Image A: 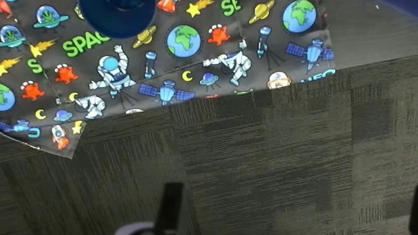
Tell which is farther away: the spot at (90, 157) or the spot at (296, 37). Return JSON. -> {"result": "spot at (90, 157)"}
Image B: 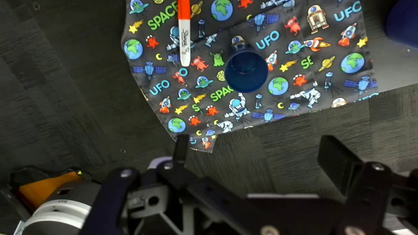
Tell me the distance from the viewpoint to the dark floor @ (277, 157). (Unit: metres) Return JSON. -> {"result_m": 1.51}
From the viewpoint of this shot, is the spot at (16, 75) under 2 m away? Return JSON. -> {"result": true}
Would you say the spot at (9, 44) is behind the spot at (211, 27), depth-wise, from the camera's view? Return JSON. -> {"result": true}
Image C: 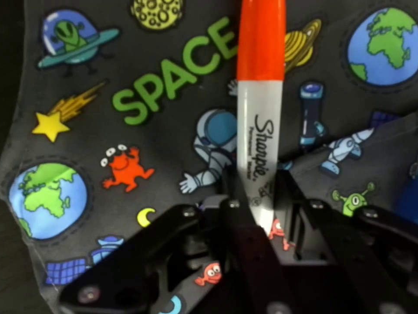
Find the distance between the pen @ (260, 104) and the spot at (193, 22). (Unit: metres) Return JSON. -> {"result_m": 0.05}
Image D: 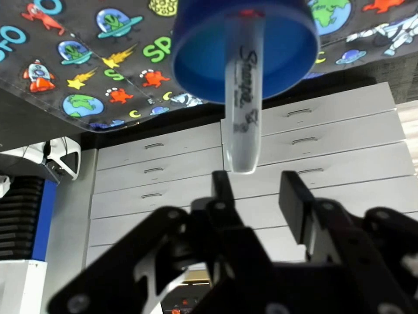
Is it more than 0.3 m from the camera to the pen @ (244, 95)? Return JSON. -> {"result": false}
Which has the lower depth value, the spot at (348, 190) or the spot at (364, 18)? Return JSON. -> {"result": "spot at (364, 18)"}
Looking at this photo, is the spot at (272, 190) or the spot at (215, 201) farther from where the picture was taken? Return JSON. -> {"result": "spot at (272, 190)"}
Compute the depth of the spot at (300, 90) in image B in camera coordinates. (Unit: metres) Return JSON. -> {"result_m": 0.50}
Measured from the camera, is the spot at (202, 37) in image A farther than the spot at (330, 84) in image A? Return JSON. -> {"result": false}
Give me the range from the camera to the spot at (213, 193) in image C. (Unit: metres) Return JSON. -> {"result_m": 0.18}
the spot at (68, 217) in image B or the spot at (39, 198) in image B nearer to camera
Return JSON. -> {"result": "spot at (68, 217) in image B"}
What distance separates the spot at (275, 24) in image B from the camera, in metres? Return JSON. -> {"result_m": 0.44}
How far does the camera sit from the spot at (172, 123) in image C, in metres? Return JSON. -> {"result_m": 0.17}
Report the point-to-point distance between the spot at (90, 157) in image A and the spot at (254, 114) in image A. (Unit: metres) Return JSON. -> {"result_m": 0.58}
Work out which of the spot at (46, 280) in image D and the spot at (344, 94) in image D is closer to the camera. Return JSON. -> {"result": "spot at (344, 94) in image D"}
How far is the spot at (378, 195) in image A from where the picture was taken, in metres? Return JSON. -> {"result_m": 1.67}
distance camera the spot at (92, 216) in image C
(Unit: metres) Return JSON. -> {"result_m": 0.17}
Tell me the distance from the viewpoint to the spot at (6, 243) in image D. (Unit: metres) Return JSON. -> {"result_m": 1.67}
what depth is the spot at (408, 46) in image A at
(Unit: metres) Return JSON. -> {"result_m": 0.56}
